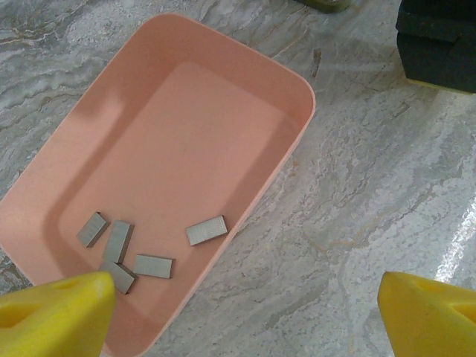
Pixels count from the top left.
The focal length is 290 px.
Is the gripper lined up with the salmon-pink tray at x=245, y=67 to within 2 cm? (yes/no)
No.

What's the range from the camera to the salmon-pink tray? Roughly is fine.
19 cm.

